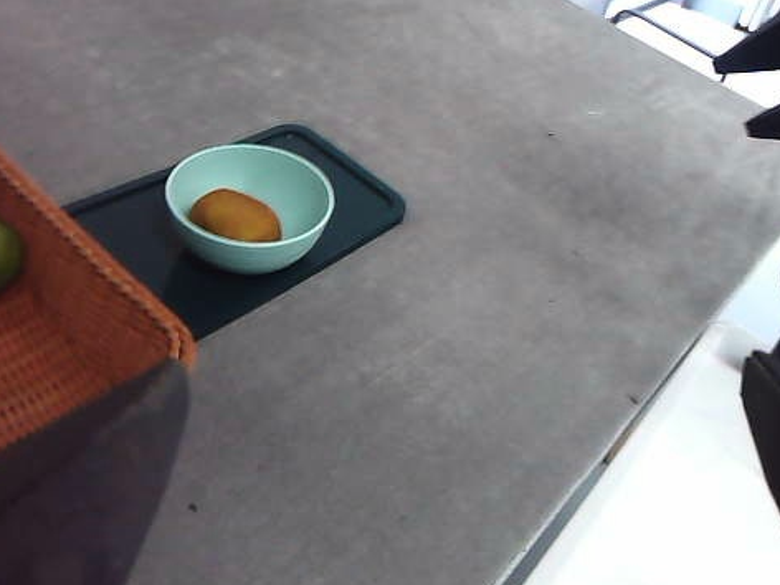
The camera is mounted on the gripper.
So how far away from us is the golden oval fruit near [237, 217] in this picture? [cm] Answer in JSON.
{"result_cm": 55}
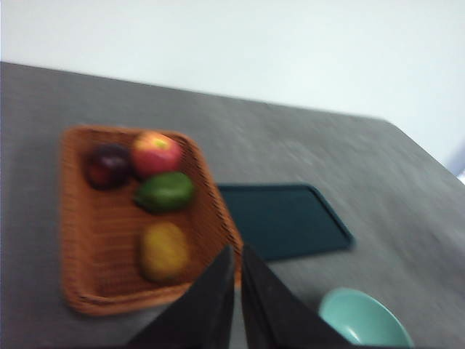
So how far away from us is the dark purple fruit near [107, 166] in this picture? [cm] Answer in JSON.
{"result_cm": 44}
